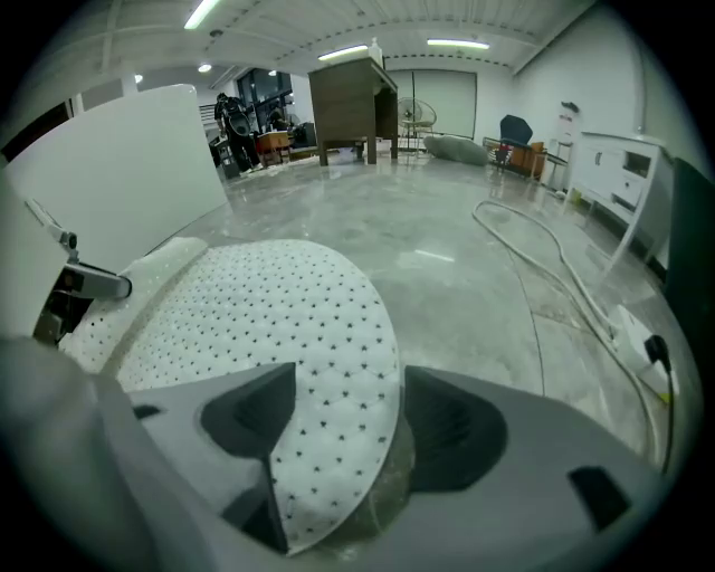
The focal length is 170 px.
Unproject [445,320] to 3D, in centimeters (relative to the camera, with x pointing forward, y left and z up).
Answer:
(13.6, -8.4, -3.1)

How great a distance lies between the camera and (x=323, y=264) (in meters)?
0.200

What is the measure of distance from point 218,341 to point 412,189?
0.578 meters

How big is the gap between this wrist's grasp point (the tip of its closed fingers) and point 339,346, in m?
0.021

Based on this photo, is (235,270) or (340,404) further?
(235,270)

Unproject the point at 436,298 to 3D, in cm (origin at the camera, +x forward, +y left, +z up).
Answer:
(15.4, -8.5, -1.4)

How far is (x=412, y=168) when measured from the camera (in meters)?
0.886

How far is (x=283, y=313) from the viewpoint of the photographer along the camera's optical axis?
15.4 cm

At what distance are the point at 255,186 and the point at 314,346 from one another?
1.135 meters

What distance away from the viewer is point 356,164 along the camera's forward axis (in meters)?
1.085

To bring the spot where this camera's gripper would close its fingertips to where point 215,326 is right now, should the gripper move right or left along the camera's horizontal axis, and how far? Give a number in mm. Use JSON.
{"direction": "left", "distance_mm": 132}

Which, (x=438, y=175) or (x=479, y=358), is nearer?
(x=479, y=358)

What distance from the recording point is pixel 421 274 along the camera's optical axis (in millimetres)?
182

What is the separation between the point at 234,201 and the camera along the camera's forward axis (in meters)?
0.620

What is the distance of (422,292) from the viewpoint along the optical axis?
0.534 feet

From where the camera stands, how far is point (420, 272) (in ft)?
0.606

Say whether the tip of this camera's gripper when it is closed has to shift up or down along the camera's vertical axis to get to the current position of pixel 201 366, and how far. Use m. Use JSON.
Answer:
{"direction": "down", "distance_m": 0.021}

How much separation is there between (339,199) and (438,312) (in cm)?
38.8

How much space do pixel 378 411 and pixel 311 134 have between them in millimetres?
6812

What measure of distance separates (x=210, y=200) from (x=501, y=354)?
36.83 inches

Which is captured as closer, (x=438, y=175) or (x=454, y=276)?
(x=454, y=276)

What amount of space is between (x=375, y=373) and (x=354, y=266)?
12.1 centimetres

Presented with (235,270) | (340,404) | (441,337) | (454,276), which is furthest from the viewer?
(235,270)

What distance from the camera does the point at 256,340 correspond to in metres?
0.134

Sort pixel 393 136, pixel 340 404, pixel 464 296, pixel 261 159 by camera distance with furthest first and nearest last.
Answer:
pixel 261 159, pixel 393 136, pixel 464 296, pixel 340 404

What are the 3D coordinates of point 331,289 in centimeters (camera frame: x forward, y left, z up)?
(17.0, 1.9, -0.5)

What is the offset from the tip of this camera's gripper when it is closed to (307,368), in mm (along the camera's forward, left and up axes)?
(9, 24, -9)
